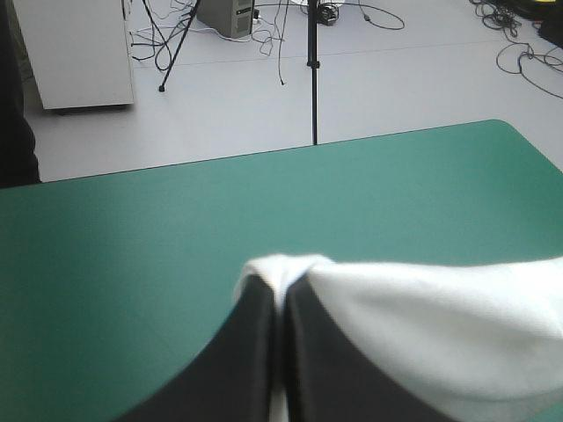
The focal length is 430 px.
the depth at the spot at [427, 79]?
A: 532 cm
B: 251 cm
B
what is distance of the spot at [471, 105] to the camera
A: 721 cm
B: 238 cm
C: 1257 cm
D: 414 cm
B
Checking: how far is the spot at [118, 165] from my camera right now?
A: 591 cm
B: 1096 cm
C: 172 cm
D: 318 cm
C
